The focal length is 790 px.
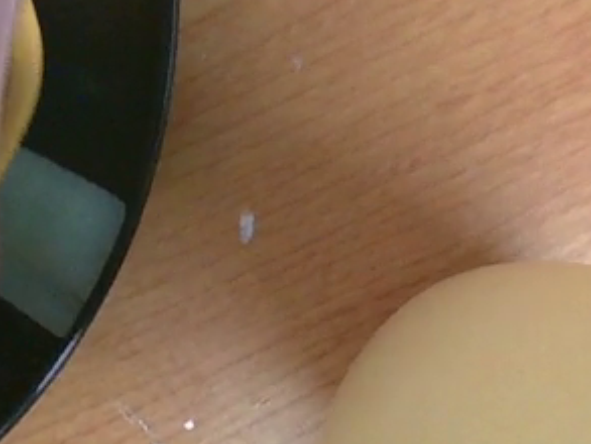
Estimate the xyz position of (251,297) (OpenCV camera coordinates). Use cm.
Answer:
(-0.9, 1.6, 16.7)

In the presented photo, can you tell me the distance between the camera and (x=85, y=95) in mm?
137

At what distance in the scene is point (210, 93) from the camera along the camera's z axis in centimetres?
16.2

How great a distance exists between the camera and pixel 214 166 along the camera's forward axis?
163mm

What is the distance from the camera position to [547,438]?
66 mm

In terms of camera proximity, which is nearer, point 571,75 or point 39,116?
point 39,116

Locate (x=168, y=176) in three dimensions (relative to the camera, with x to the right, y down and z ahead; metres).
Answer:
(-0.026, -0.009, 0.163)

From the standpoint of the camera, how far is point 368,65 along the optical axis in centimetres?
16.5

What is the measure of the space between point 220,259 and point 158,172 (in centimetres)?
2.2

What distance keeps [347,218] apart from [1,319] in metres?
0.072

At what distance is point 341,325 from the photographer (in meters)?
0.170

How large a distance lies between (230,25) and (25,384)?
3.12 inches

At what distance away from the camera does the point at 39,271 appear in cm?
13.8

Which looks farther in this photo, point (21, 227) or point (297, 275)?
point (297, 275)

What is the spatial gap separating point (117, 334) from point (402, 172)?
0.069 m

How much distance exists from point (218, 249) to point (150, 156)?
0.035 metres

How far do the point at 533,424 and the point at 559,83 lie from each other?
0.114 metres

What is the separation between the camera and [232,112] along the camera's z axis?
16.3 centimetres

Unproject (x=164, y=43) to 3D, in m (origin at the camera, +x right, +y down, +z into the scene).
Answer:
(-0.022, -0.029, 0.135)

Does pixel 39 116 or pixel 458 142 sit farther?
pixel 458 142

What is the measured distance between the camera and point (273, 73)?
163mm
